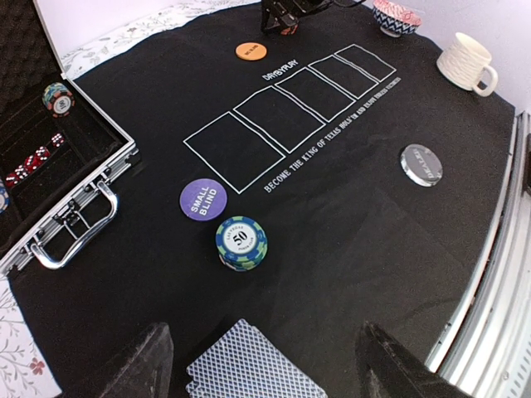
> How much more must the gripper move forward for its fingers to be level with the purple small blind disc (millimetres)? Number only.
183
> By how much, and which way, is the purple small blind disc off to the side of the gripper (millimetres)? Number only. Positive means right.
-60
